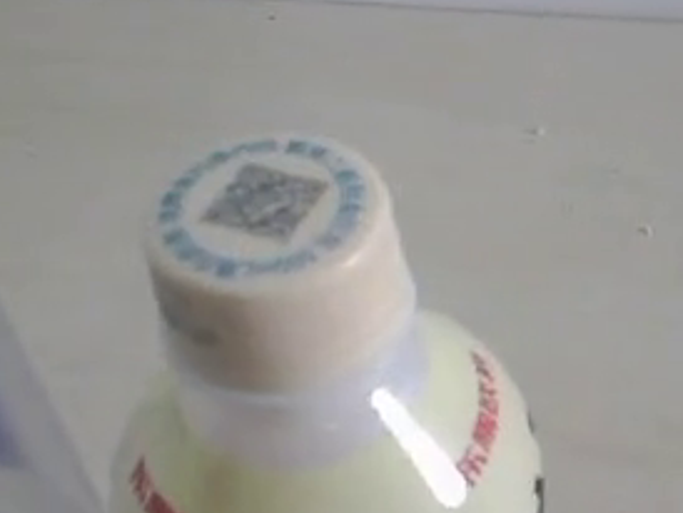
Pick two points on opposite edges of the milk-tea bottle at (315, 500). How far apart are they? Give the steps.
Actual span ≈ 6.0 cm
Opposite edges: (113, 503), (544, 497)
Apparent span = √((544 − 113)² + (503 − 497)²) = 431 px
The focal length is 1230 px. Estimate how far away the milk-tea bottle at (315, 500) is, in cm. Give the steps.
Depth = focal length × actual span ÷ apparent span = 1230 × 6.0 ÷ 431 = 17.1 cm
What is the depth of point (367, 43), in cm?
54.6
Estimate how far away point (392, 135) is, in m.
0.502
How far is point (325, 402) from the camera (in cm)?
15.0
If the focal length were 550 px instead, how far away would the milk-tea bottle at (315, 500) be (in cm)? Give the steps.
Depth = focal length × actual span ÷ apparent span = 550 × 6.0 ÷ 431 = 7.7 cm
